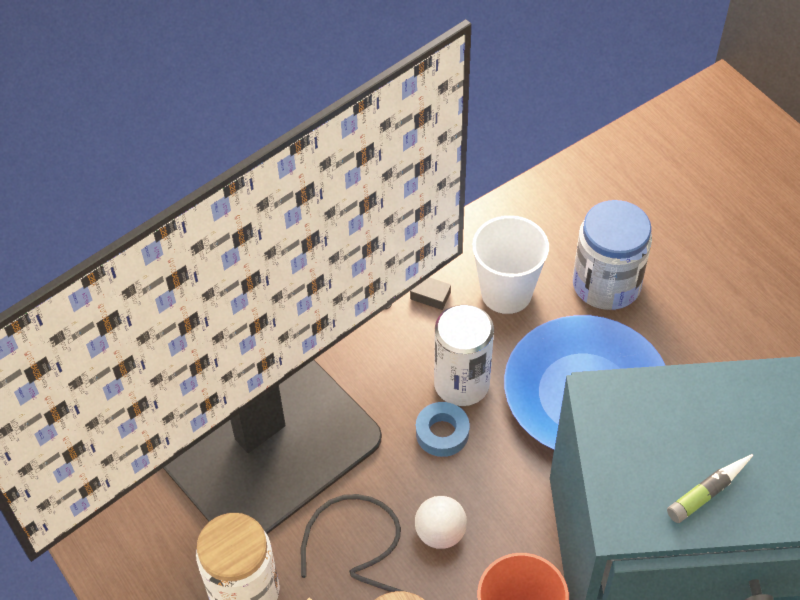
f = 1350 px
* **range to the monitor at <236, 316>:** 1.3 m
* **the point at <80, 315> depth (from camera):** 1.1 m
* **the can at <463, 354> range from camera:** 1.5 m
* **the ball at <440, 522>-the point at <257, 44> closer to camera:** the ball at <440, 522>
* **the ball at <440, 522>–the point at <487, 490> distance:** 0.1 m
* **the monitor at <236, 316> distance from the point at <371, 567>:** 0.3 m
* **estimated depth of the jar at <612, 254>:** 1.6 m
